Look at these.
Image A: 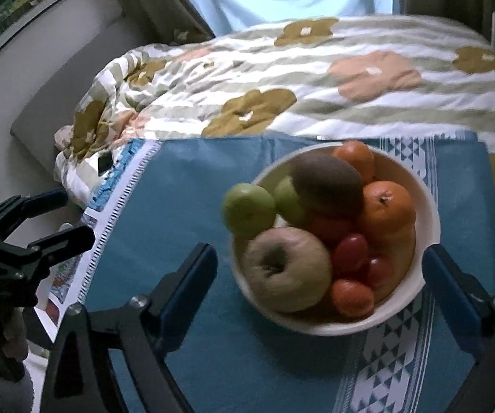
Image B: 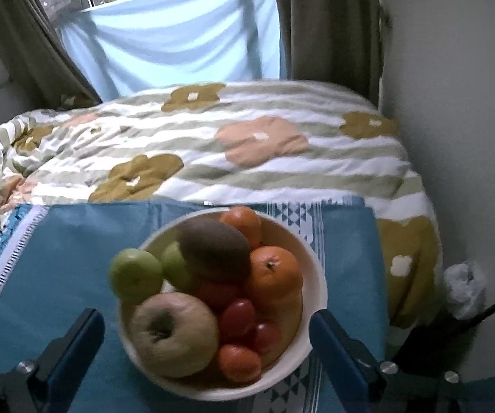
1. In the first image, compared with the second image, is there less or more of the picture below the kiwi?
more
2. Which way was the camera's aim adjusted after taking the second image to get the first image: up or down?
down
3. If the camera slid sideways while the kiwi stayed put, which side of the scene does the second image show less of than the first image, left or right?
left
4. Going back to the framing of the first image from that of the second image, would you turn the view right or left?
left
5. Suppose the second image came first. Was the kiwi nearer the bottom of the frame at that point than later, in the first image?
yes
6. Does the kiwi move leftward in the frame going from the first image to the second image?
yes
